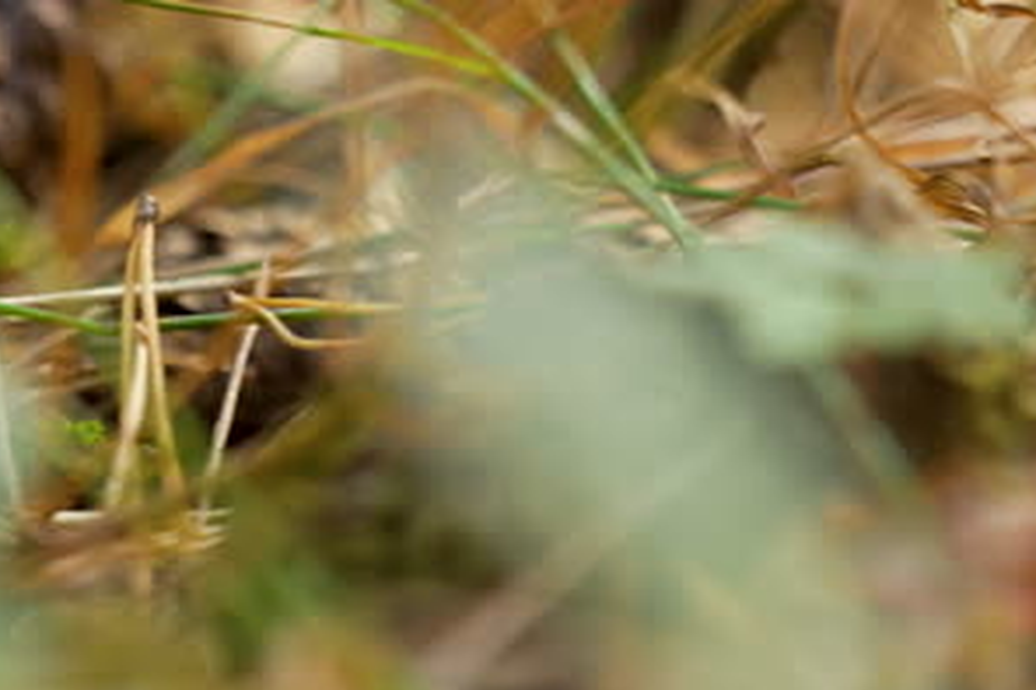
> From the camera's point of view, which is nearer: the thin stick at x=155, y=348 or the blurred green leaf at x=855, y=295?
the blurred green leaf
